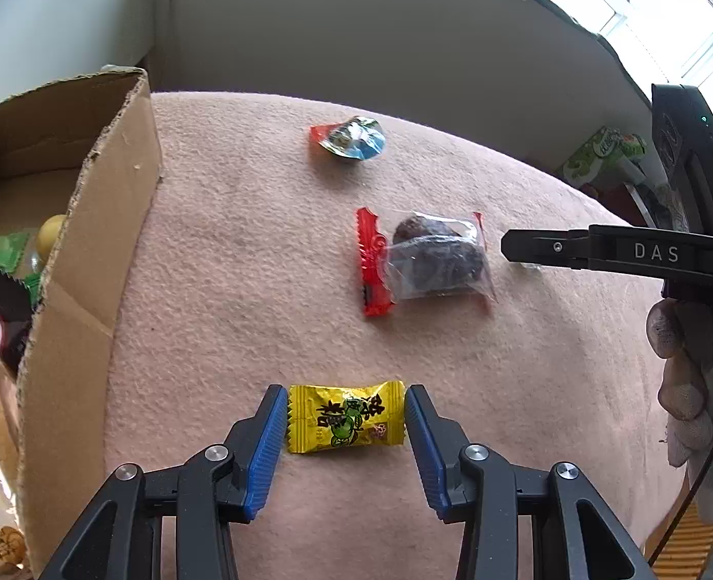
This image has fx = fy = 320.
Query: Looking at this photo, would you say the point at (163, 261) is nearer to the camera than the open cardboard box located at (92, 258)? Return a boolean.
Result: False
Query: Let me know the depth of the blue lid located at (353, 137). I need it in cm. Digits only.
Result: 16.7
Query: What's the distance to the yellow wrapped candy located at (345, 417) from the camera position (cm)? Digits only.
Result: 11.6
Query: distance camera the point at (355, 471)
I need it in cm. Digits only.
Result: 11.6
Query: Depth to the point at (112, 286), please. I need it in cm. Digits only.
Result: 9.8
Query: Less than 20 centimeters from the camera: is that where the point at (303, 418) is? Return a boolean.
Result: True
